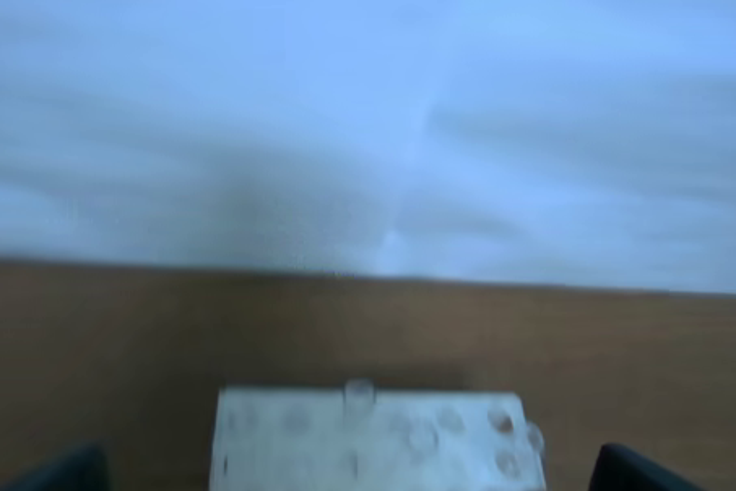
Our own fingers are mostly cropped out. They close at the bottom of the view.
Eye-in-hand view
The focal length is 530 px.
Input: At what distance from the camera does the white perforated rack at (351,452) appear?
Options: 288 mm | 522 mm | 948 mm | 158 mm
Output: 288 mm
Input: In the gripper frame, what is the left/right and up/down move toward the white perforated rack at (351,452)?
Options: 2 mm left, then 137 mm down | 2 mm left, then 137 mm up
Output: 2 mm left, then 137 mm down
